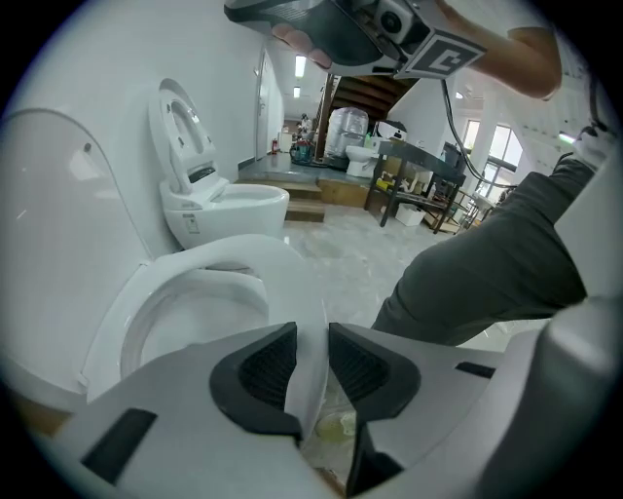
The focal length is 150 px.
Which of these is closer to the viewer: the point at (325, 253) or the point at (374, 237)?
point at (325, 253)
Which of these is closer to the viewer: the point at (264, 142) or the point at (361, 313)?
point at (361, 313)
Which of these is closer to the viewer: the point at (351, 140) or the point at (194, 240)?
point at (194, 240)
Is the point at (290, 169) in excess of 4 metres from the lens? (yes/no)
No
Please give distance of the point at (264, 142) from the point at (194, 240). (in m) Digits only.
3.16
